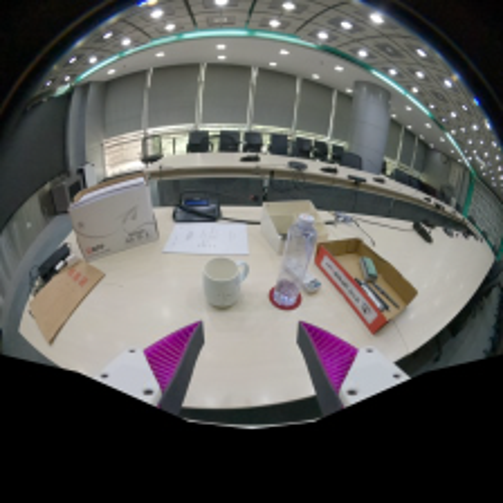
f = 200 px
Looking through the camera, the cardboard box near column 344, row 252 is about 70 cm away.
A grasp on the white mug requires a jaw opening of about 8 cm.
